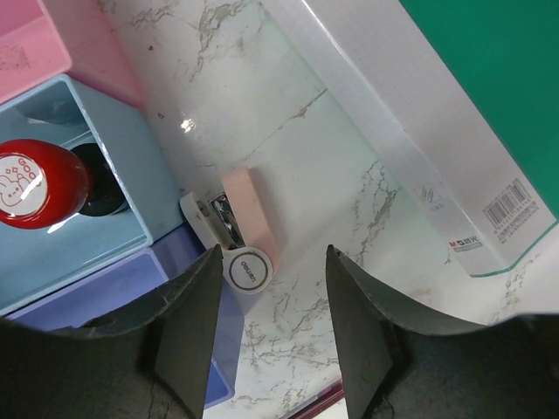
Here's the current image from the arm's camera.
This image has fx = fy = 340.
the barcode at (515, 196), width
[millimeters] 12mm or so.
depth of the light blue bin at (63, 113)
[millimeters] Around 169mm.
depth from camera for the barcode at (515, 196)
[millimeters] The barcode at (515, 196) sits about 164mm away.
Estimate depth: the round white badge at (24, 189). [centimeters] The depth is 12.8cm.
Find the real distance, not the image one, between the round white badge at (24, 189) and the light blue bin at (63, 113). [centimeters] Roughly 5.9cm.
